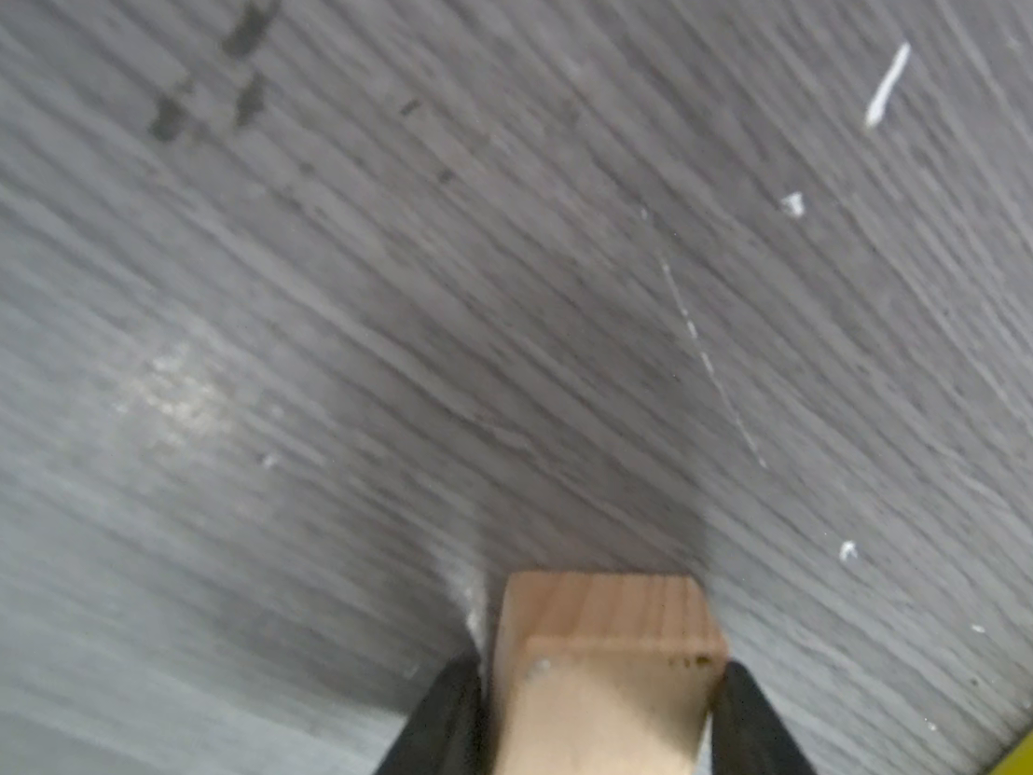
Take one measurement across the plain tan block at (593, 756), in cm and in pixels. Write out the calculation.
Real size ≈ 2.9 cm
Edge pixels: (486, 739), (692, 773)
Size in pixels = √((692 - 486)² + (773 - 739)²) = 209 px
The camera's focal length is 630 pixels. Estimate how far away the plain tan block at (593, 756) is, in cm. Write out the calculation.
Distance = focal length × real size / size in pixels = 630 × 2.9 / 209 = 8.7 cm
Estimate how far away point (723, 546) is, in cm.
9.8
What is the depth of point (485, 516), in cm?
8.7
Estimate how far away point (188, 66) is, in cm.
6.4
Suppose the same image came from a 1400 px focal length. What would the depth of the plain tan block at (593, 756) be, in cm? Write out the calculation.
Distance = focal length × real size / size in pixels = 1400 × 2.9 / 209 = 19.4 cm
